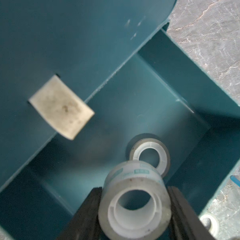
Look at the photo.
Lining up with the open teal drawer @ (218, 99) — what's the left/right and up/down move for the gripper? I need it in m.

right by 0.085 m, then up by 0.044 m

How far is it, along the gripper's heading, from the fingertips to the open teal drawer @ (218, 99)? I need it in m.

about 0.063 m

